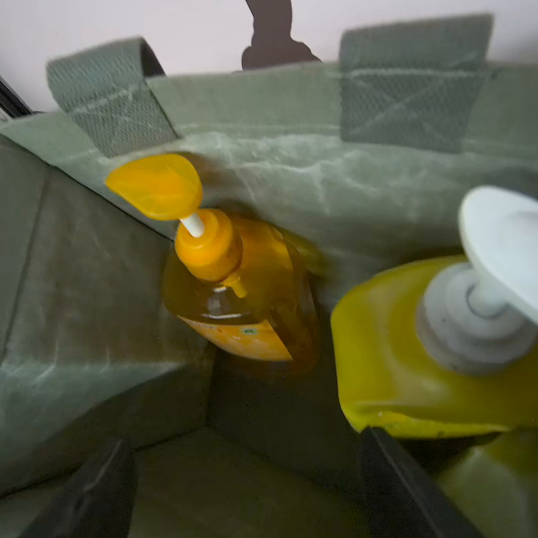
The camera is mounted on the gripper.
(1) What forward advance puts the fingertips level with the yellow pump bottle at (236, 284)?
Solution: About 11.6 centimeters.
(2) Is the closest approach of the TCP's axis to the yellow pump bottle at (236, 284) within 4 centimeters? Return a boolean.
Solution: True
